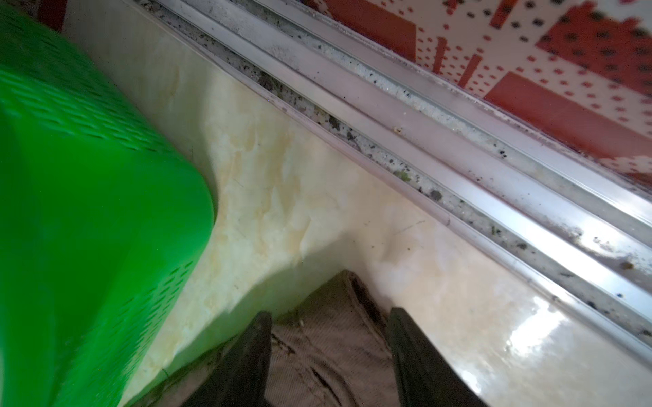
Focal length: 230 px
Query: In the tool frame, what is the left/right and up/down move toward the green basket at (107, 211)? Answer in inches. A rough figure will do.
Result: 3 inches to the left; 2 inches up.
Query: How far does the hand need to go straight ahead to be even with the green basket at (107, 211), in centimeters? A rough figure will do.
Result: 1 centimeter.
